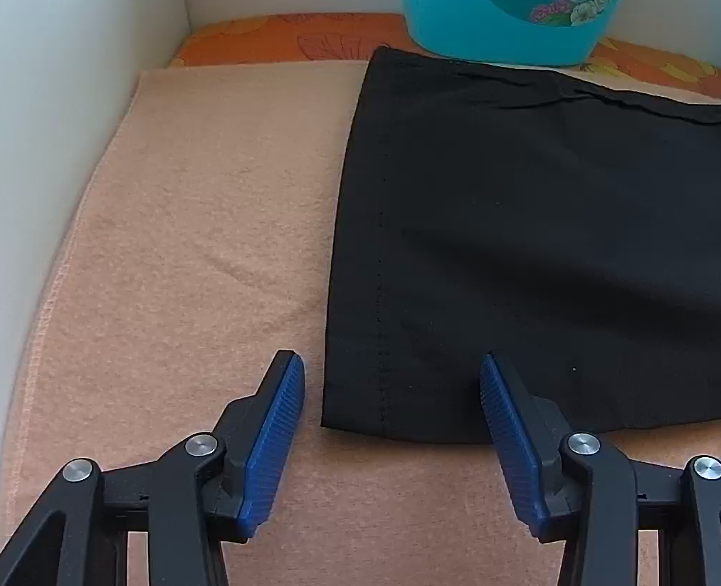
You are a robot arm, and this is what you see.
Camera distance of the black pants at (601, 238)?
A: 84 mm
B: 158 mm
B

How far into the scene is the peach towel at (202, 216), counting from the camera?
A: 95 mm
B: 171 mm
B

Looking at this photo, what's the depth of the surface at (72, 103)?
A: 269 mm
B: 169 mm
B

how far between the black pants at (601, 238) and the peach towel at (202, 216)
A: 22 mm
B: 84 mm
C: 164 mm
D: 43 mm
C

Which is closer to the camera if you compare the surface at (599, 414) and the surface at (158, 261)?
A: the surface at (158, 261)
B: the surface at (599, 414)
B

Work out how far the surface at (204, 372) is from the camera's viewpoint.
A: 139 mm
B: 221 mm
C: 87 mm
A

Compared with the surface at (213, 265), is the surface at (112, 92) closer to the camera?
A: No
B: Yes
A

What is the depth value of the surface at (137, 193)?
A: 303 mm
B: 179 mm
B

